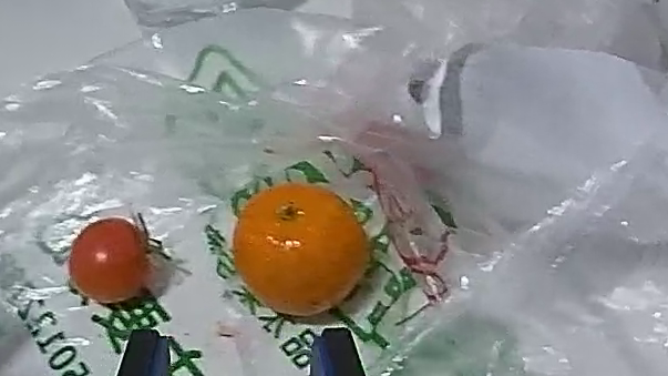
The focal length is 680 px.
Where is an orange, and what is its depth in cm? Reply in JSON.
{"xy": [300, 246], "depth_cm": 19.0}
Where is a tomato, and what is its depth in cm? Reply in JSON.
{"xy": [110, 256], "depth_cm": 21.3}
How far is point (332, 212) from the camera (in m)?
0.195
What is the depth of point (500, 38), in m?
0.171
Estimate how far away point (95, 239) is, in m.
0.217
